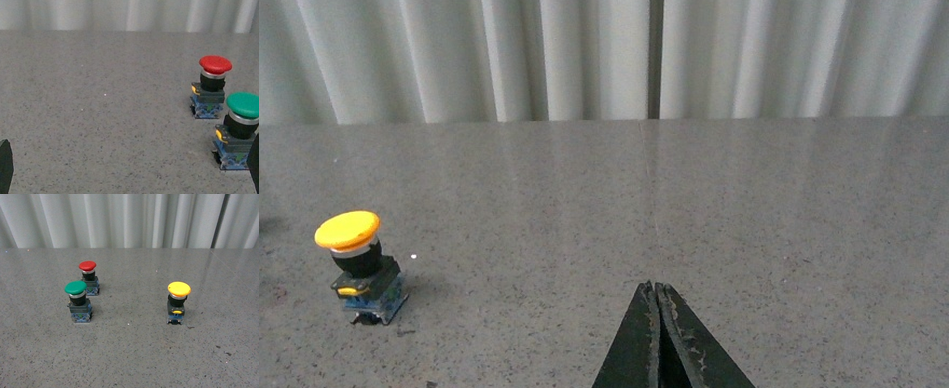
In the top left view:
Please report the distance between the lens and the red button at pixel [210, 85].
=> 35.6 cm, roughly.
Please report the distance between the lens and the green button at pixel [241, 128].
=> 27.3 cm, roughly.
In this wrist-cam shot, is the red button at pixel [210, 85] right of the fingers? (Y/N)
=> Y
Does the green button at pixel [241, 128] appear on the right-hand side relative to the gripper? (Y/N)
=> Y
